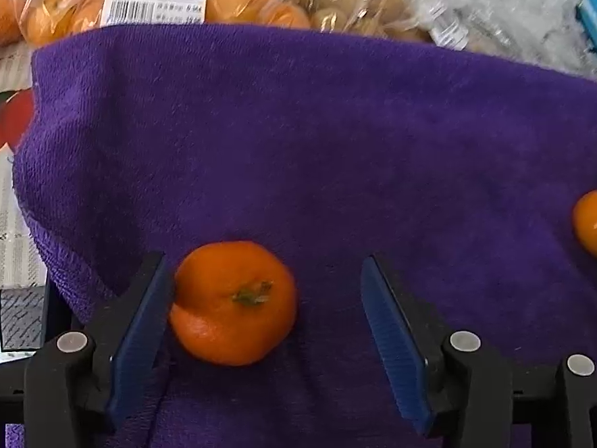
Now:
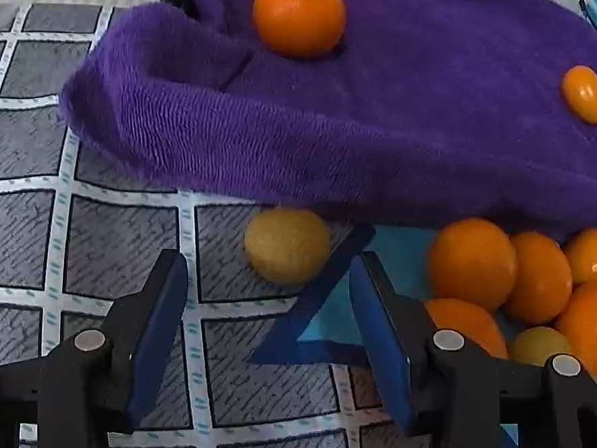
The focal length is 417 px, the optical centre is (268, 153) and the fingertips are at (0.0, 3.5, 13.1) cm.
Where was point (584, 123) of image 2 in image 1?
[596, 263]
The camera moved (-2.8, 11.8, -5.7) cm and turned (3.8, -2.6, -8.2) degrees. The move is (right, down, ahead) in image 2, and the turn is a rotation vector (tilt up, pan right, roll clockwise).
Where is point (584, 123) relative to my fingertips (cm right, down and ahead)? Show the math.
In image 1: (596, 263)
Lens distortion: too large to triangulate
Depth by eye ~ 22.0 cm
Right of the camera ~ 21.2 cm
Down from the camera ~ -2.0 cm
From the fingertips = (right, down, depth) - fingertips = (21.2, -2.0, 22.0) - (0.0, 3.5, 13.1) = (21.2, -5.5, 8.9) cm
Between the fingers? no
